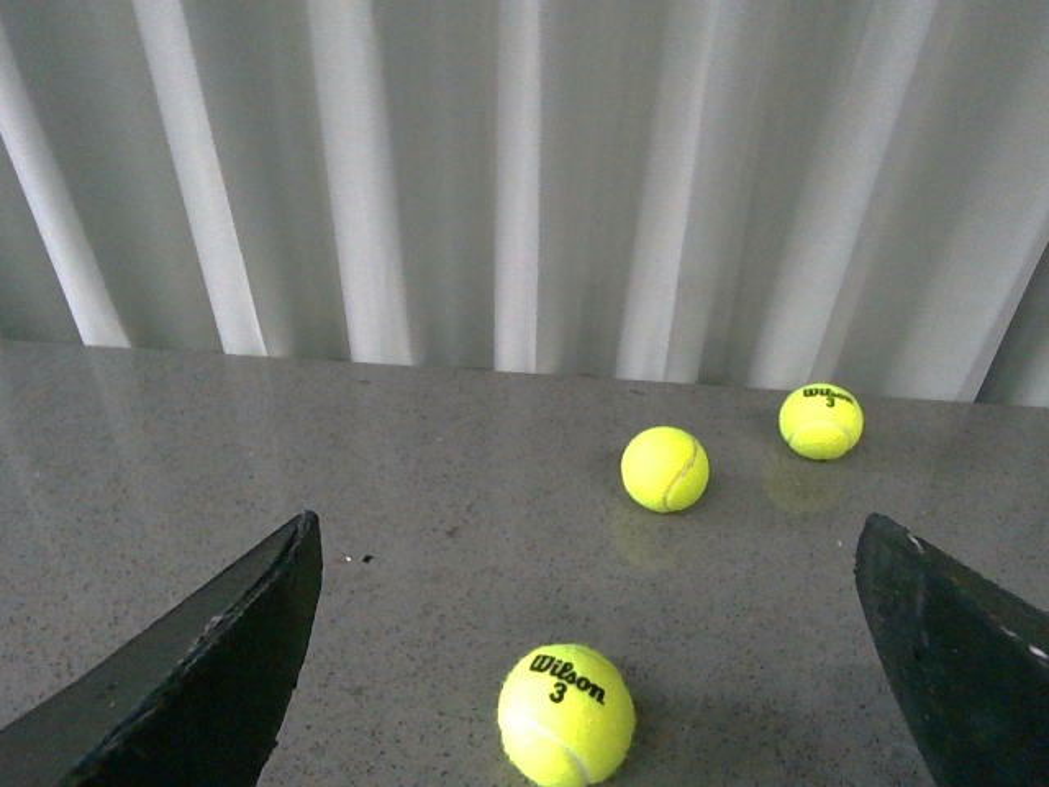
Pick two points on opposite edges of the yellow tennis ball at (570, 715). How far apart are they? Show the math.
Actual size ≈ 6.7 cm
Edge pixels: (497, 715), (635, 715)
Size in pixels = 635 - 497 = 138 px
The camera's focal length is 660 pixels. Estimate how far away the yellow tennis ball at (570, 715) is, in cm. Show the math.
Depth = focal length · actual size / size in pixels = 660 · 6.7 / 138 = 32.0 cm
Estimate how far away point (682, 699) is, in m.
0.372
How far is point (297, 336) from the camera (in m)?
0.723
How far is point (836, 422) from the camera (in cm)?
55.4
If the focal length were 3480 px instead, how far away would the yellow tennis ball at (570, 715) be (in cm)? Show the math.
Depth = focal length · actual size / size in pixels = 3480 · 6.7 / 138 = 169.0 cm
